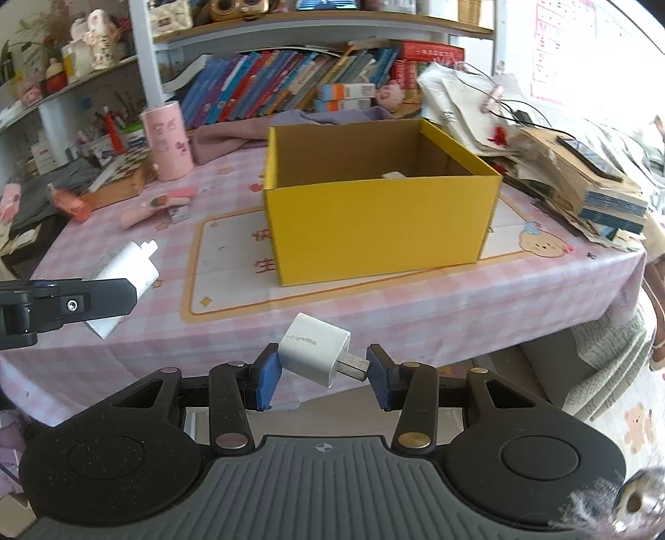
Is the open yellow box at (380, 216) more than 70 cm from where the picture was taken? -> No
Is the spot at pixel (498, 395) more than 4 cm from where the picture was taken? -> Yes
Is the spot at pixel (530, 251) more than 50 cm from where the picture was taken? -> No
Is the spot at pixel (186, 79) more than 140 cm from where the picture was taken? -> No
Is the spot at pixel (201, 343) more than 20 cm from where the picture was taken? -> Yes
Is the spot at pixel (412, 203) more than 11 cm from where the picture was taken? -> Yes
